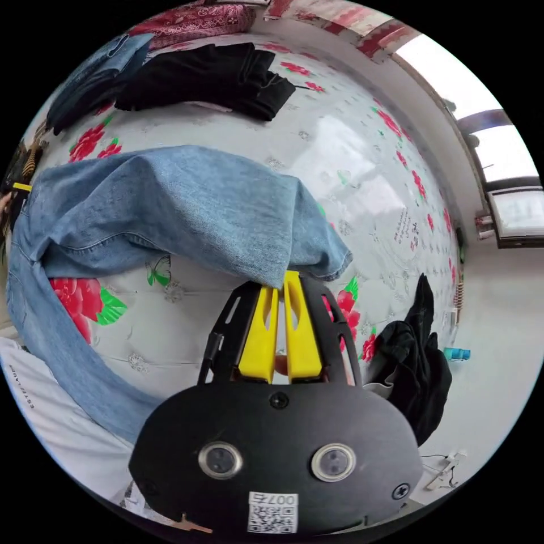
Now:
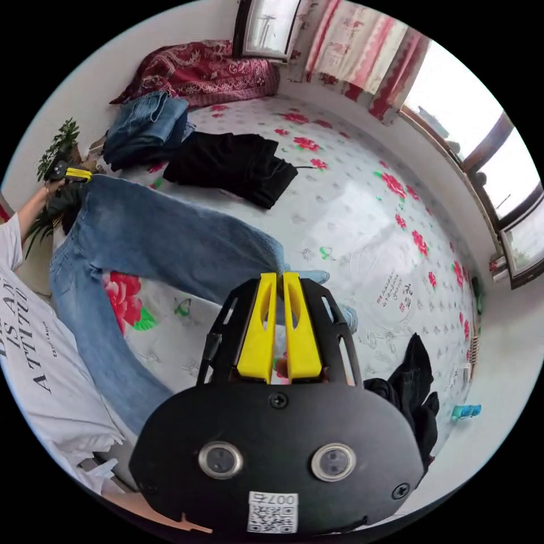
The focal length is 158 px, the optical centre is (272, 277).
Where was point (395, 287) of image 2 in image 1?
[406, 224]
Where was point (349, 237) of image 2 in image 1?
[362, 164]
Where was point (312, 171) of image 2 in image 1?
[310, 92]
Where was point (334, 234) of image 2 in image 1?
[347, 158]
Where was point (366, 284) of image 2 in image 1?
[384, 218]
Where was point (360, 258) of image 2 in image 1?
[375, 189]
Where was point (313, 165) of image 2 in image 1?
[309, 86]
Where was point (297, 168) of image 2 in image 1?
[294, 86]
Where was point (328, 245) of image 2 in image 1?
[345, 168]
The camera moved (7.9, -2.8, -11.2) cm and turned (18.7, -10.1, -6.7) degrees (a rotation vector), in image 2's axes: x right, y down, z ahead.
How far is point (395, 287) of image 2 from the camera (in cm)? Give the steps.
In image 1: (406, 224)
Lens distortion: too large to triangulate
Estimated depth ≈ 42.7 cm
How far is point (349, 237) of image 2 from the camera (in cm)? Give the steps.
In image 1: (362, 164)
Lens distortion: too large to triangulate
Estimated depth ≈ 44.2 cm
